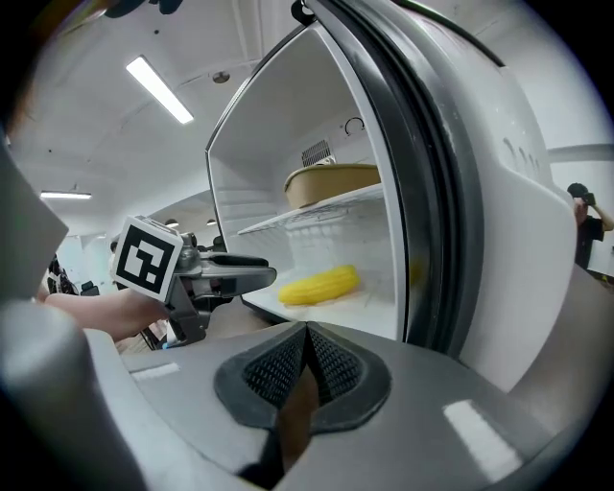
Find the distance between the corn located at <318, 285> and the camera. Answer in inches.
About 10.0 inches from the camera.
What's the as-the-crow-flies distance from the spot at <297, 209> to the corn located at <318, 285>, in inches?
roughly 5.4 inches
Estimate the true distance between the spot at <295, 113> and the spot at <206, 265>. Answer in inches.
Somewhere around 13.5 inches.
What is the depth value of the spot at <393, 309>, in inches?
Its depth is about 7.4 inches.
From the camera, how far is the spot at <295, 113>, in inches?
It's roughly 9.9 inches from the lens.
Say whether the spot at <179, 255> sits closer to the lens than the spot at <297, 209> does. Reply YES or NO.
YES
For this photo, is the spot at <324, 172> or the spot at <206, 265> closer to the camera?
The spot at <206, 265> is in front.
If I drew a straight line from the spot at <324, 172> to the spot at <421, 172>, how long would it be, in inches?
Roughly 5.7 inches in a straight line.
